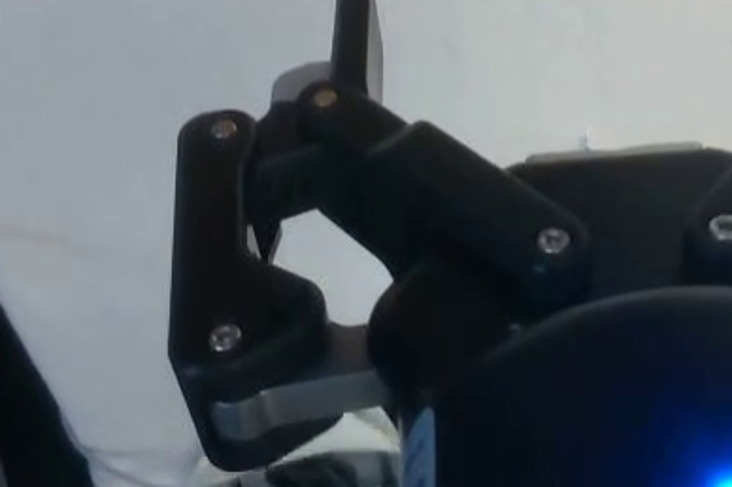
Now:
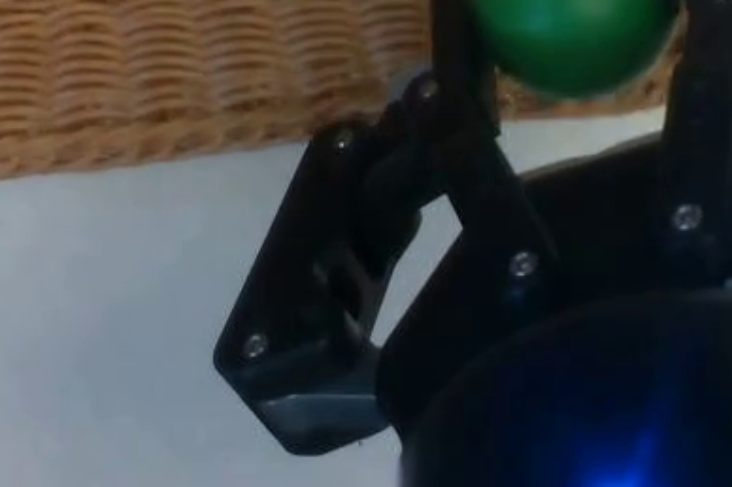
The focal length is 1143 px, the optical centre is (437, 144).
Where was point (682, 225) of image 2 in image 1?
moved
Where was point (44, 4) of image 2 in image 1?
out of view
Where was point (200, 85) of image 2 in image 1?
out of view
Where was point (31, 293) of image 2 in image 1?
out of view
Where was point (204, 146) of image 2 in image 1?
out of view
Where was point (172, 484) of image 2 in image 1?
out of view
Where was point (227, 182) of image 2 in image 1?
out of view
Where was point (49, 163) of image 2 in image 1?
out of view
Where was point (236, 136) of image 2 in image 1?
out of view
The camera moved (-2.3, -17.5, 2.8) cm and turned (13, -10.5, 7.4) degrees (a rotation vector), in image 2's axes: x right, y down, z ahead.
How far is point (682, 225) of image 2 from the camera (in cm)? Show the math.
Same point in image 1: it moved, so can't triangulate
Depth by eye ≈ 14.0 cm
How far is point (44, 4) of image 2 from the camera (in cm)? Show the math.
Same point in image 1: out of view, so can't triangulate
Depth by eye ≈ 36.3 cm
